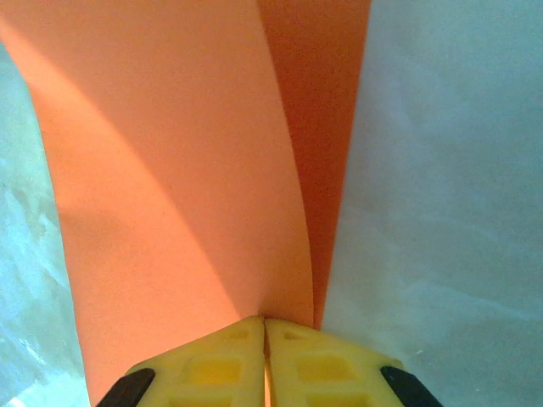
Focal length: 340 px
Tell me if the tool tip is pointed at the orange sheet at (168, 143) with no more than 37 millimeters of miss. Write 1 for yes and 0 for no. 0
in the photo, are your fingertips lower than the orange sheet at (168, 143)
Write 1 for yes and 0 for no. 1
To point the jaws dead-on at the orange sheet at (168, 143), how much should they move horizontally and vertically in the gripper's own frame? 25 millimeters left, 51 millimeters up
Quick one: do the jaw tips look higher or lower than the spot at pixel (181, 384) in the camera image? higher
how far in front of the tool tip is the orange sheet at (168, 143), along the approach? ~10 millimeters
